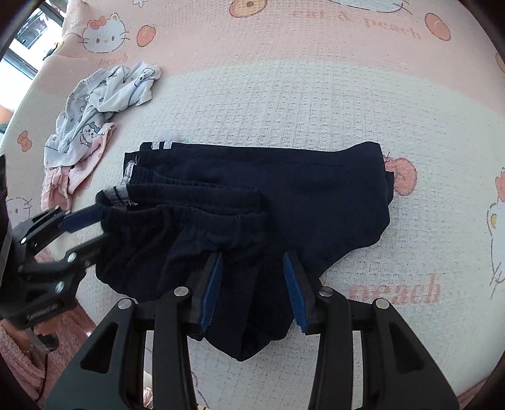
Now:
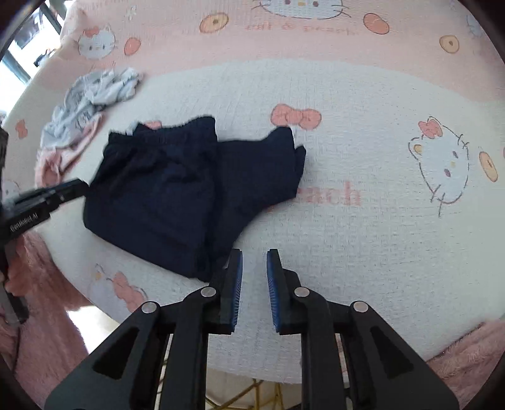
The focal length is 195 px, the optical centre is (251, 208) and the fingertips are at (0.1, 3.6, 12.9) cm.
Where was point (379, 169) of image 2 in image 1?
[461, 253]
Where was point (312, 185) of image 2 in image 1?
[401, 282]
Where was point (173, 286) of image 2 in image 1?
[227, 374]
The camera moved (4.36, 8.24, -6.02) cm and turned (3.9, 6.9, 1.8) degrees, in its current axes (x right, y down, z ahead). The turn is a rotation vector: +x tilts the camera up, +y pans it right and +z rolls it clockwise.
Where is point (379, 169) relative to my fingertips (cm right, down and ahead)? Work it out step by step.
In image 1: (461, 253)
Lens distortion: too large to triangulate
Depth by eye ≈ 16.8 cm
Right of the camera ≈ 13.4 cm
Down from the camera ≈ -4.1 cm
Offset = (right, down, depth) − fingertips = (13.4, -4.1, 16.8) − (0.1, 3.6, 12.9) = (13.3, -7.7, 3.9) cm
If I closed now, would that point be between the fingertips? no
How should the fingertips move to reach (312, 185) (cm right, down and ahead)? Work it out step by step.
In image 1: (401, 282)
Lens distortion: too large to triangulate
Depth by eye ≈ 17.8 cm
Right of the camera ≈ 5.9 cm
Down from the camera ≈ -2.2 cm
Offset = (right, down, depth) − fingertips = (5.9, -2.2, 17.8) − (0.1, 3.6, 12.9) = (5.8, -5.8, 4.9) cm
If I closed now, would that point be between the fingertips? no
